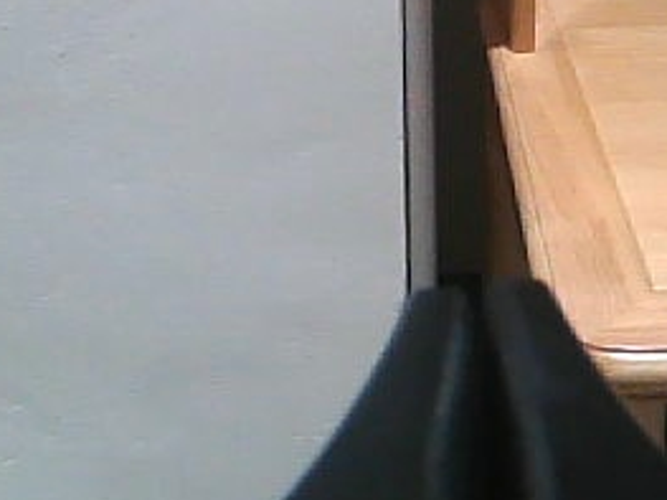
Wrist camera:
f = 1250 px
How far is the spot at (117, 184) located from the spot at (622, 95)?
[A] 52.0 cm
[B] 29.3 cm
B
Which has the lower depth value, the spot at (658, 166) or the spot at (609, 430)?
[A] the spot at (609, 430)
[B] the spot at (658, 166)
A
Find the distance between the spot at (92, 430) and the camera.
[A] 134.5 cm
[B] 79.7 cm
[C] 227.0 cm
B
